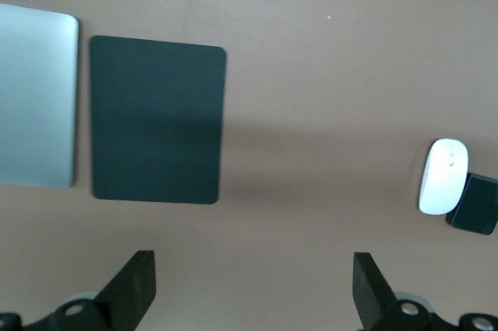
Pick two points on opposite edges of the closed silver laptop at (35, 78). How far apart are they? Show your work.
Actual span ≈ 21.1 cm
Edges: (32, 184), (37, 10)
Apparent span = √((37 - 32)² + (184 - 10)²) = 174 px
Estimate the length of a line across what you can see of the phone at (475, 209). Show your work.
Actual span ≈ 8.5 cm
Edges: (467, 231), (489, 178)
Apparent span = √((489 - 467)² + (231 - 178)²) = 57 px
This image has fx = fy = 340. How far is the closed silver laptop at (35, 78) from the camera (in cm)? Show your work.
Depth = focal length × actual span / apparent span = 340 × 21.1 / 174 = 41.2 cm
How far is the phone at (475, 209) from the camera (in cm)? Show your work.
Depth = focal length × actual span / apparent span = 340 × 8.5 / 57 = 50.7 cm
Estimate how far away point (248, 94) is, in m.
0.430
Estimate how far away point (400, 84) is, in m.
0.450
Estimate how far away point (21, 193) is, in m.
0.424
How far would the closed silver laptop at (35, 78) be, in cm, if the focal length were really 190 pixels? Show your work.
Depth = focal length × actual span / apparent span = 190 × 21.1 / 174 = 23.0 cm
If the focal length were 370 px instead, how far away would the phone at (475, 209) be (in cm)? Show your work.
Depth = focal length × actual span / apparent span = 370 × 8.5 / 57 = 55.2 cm
